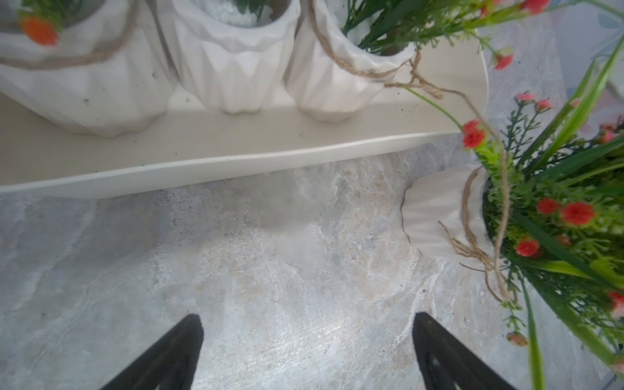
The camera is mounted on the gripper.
lens-to-surface at (148, 89) distance	0.135 metres.
lens-to-surface at (181, 56) distance	0.136 metres.
lens-to-surface at (431, 239) distance	0.213 metres.
lens-to-surface at (268, 368) distance	0.180 metres.
lens-to-surface at (262, 242) distance	0.189 metres.
